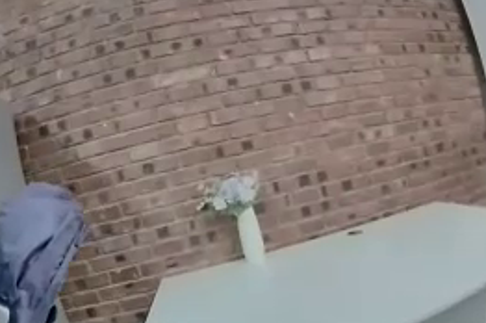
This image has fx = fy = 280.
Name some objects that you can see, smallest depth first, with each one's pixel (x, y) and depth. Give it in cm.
1. flower bouquet: [236, 193]; 88.3 cm
2. white vase: [251, 238]; 93.9 cm

